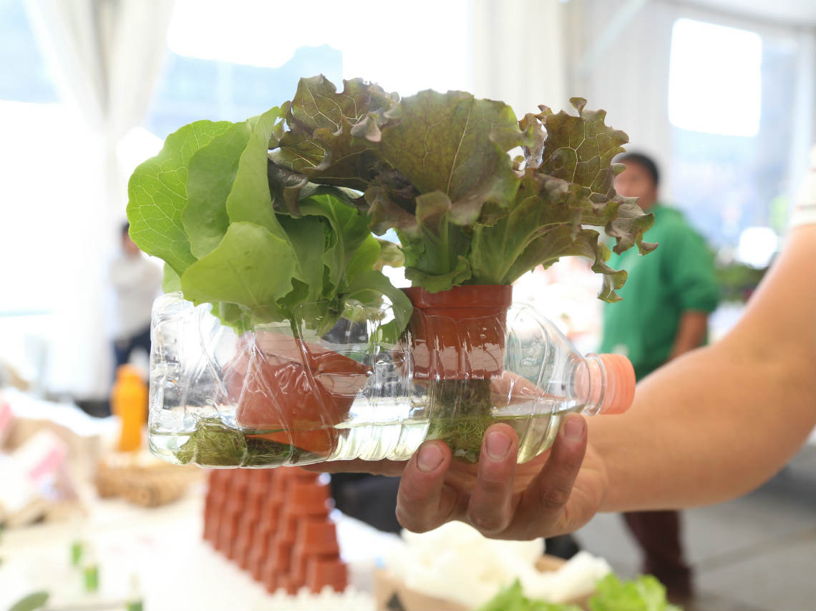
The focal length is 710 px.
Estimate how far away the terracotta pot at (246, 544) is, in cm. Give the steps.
Endpoints: (253, 515), (240, 568)
Real size ≈ 8.9 cm
Apparent size = sqrt((253 - 240)^2 + (568 - 515)^2) = 55 px
Distance from the camera = focal length * real size / apparent size = 710 * 8.9 / 55 = 114.9 cm
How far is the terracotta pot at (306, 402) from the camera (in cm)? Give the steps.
Endpoints: (229, 367), (347, 417)
Real size ≈ 9.1 cm
Apparent size = sqrt((347 - 229)^2 + (417 - 367)^2) = 128 px
Distance from the camera = focal length * real size / apparent size = 710 * 9.1 / 128 = 50.5 cm
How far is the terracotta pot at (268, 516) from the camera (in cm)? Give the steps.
Endpoints: (273, 500), (266, 533)
Real size ≈ 5.3 cm
Apparent size = sqrt((273 - 266)^2 + (533 - 500)^2) = 34 px
Distance from the camera = focal length * real size / apparent size = 710 * 5.3 / 34 = 110.7 cm
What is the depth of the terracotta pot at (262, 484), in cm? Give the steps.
Endpoints: (262, 469), (262, 496)
Real size ≈ 4.5 cm
Apparent size = 496 - 469 = 27 px
Distance from the camera = focal length * real size / apparent size = 710 * 4.5 / 27 = 118.3 cm
